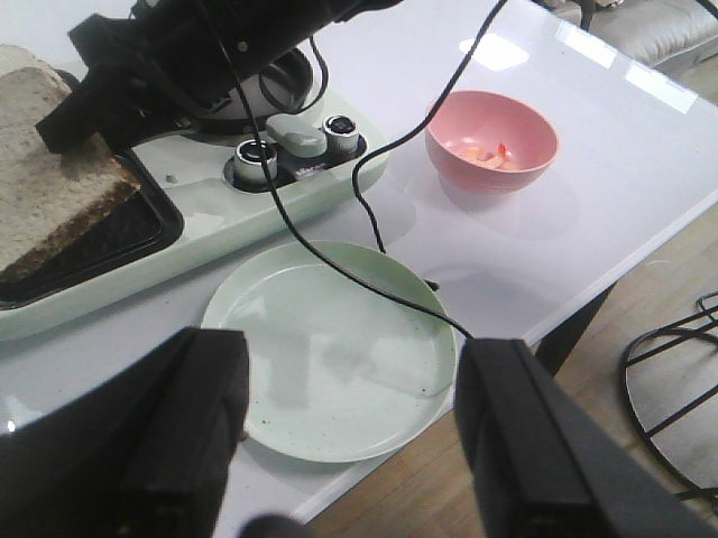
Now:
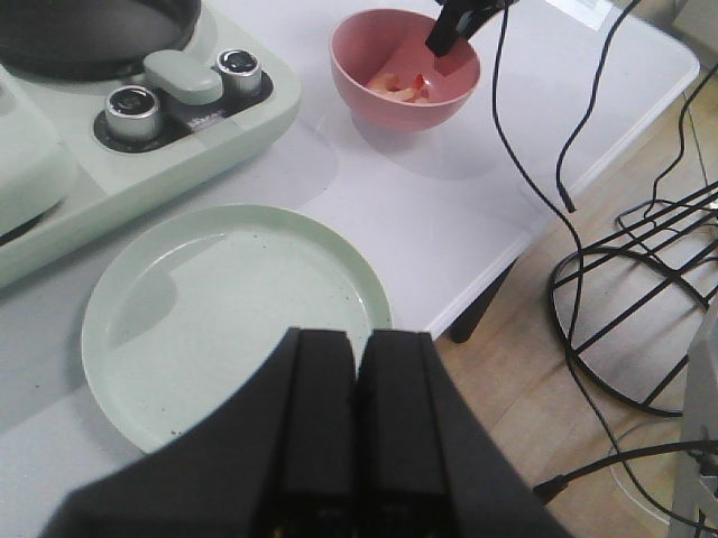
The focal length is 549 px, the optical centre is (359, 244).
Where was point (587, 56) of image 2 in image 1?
[657, 135]
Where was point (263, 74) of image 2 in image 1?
[359, 136]
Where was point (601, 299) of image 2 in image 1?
[677, 382]
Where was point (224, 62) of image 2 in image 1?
[329, 125]
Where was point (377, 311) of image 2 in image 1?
[442, 341]
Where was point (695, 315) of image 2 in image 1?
out of view
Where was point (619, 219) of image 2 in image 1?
[701, 301]
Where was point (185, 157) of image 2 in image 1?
[292, 198]
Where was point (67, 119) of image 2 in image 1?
[205, 163]
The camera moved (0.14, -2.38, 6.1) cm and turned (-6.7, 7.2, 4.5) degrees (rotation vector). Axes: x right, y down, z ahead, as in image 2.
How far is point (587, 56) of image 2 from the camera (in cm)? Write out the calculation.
Same point in image 1: (657, 135)
Lens distortion: small
With the camera's turn undone = (657, 135) rotated by (6.7, -7.2, -4.5) degrees = (569, 55)
Shift in x = 569 - 587 = -18 px
Pixels from centre = 569 - 359 = 210 px
Depth = (focal length · move right - pixels from centre · move ahead) / shift = (549 · 0.14 - 210 · 6.1) / (-18) = (76.86 - 1281) / (-18) = -1204.14 / (-18) = 66.9 cm
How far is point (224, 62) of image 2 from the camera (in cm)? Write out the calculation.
Same point in image 1: (329, 125)
Lens distortion: small
With the camera's turn undone = (329, 125) rotated by (6.7, -7.2, -4.5) degrees = (244, 59)
Shift in x = 244 - 224 = 20 px
Pixels from centre = 244 - 359 = -115 px
Depth = (focal length · move right - pixels from centre · move ahead) / shift = (549 · 0.14 - (-115) · 6.1) / 20 = (76.86 - (-701.5)) / 20 = 778.36 / 20 = 38.9 cm
